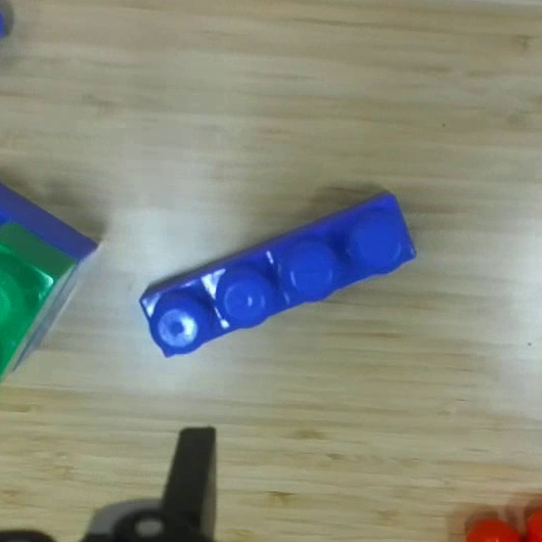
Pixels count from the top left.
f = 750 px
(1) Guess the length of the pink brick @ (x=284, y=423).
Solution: I don't see any pink brick in this image.
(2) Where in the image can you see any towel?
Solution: No towel in view, so I can't say.
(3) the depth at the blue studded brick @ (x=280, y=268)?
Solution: 33.9 cm.
